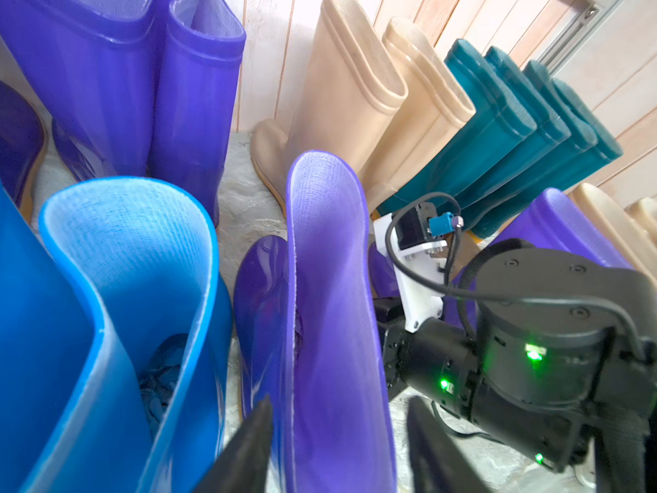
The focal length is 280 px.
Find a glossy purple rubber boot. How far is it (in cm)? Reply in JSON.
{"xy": [205, 40], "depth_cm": 17.7}
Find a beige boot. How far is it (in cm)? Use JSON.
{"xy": [355, 88], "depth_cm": 25.1}
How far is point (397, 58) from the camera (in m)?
0.302
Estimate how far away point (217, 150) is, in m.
0.255
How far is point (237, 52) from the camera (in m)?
0.192
